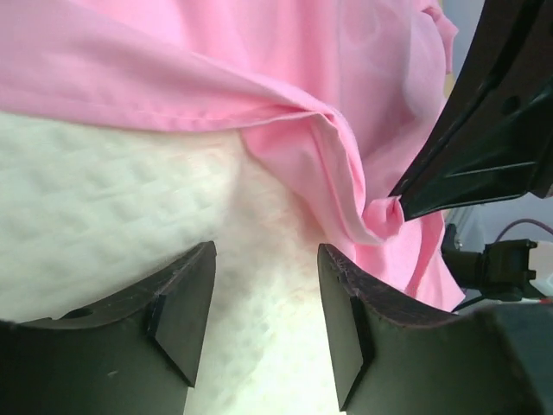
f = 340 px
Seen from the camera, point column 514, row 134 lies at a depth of 0.167 metres.
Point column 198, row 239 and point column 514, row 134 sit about 0.163 metres from each other.
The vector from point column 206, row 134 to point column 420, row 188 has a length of 0.117 metres.
